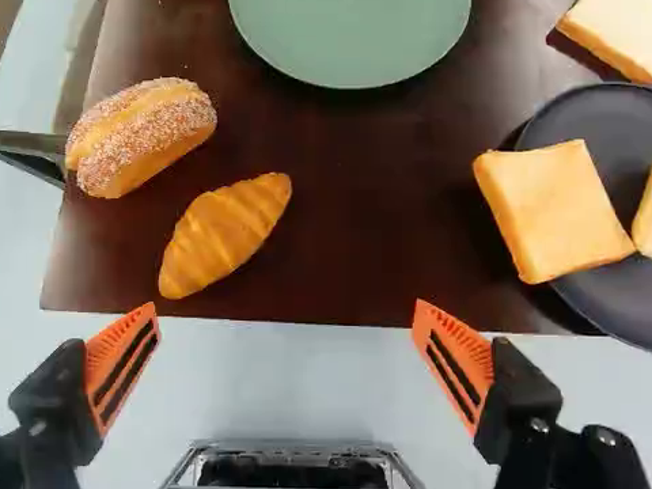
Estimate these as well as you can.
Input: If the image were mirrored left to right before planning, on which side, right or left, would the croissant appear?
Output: right
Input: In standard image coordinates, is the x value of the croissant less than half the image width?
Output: yes
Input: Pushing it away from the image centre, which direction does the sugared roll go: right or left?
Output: left
